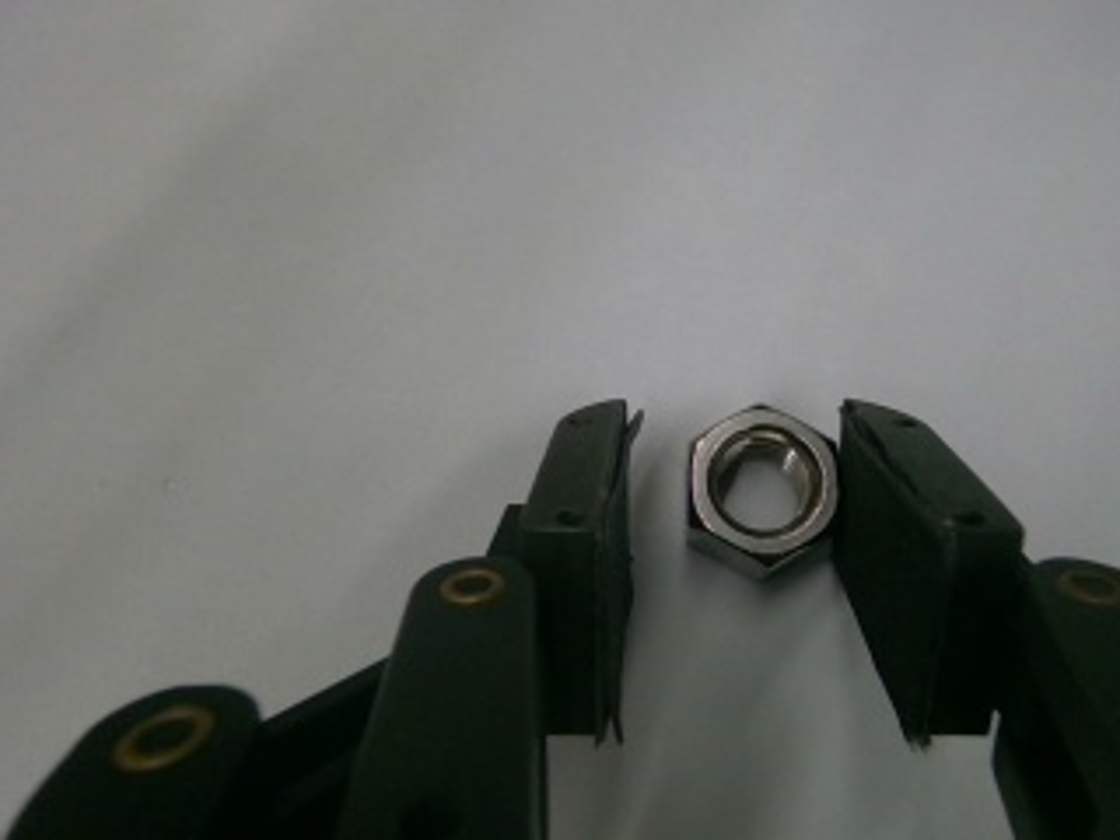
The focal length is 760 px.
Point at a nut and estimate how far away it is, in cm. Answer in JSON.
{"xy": [761, 435], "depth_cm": 9.1}
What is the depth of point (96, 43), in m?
0.141
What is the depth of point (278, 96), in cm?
13.6
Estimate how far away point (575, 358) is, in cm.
11.8
